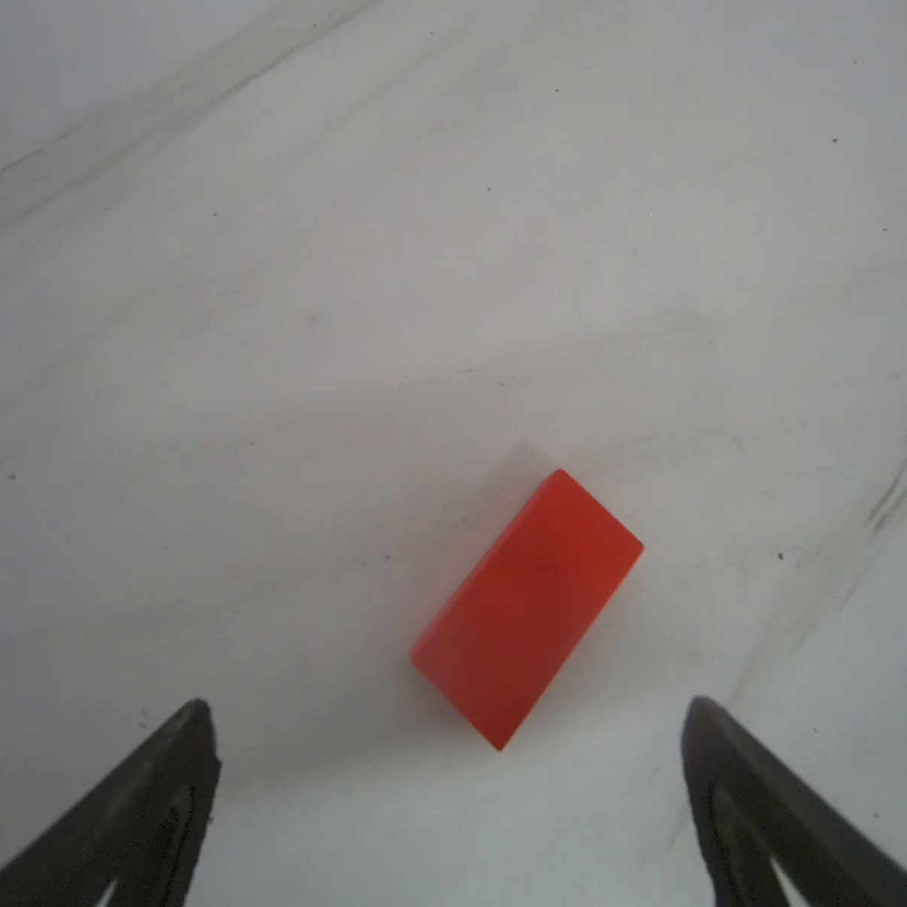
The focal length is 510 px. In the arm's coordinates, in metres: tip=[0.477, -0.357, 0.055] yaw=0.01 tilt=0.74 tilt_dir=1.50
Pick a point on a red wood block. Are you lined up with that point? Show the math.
Red wood block: pixel (524, 614)
Going straight down, the gripper lands at: (436, 704)
Offset right in the image ~ 0.022 m
Offset up in the image ~ 0.020 m
Image right, in the arm's axes = (cos(yaw), sin(yaw)) = (cos(0.01), sin(0.01)) = (1.000, 0.010)
Image up, in the arm's axes = (-sin(yaw), cos(yaw)) = (-0.010, 1.000)
Move = offset right * image right + offset up * image up = 0.022 * (1.000, 0.010) + 0.020 * (-0.010, 1.000) = (0.022, 0.020) m
Target = tip + move = (0.477, -0.357) + (0.022, 0.020) = (0.499, -0.337) m
Distance to move = sqrt(0.022**2 + 0.020**2) = 0.030 m
Lined up (within 0.02 m)? 0.030 >= 0.02, so no
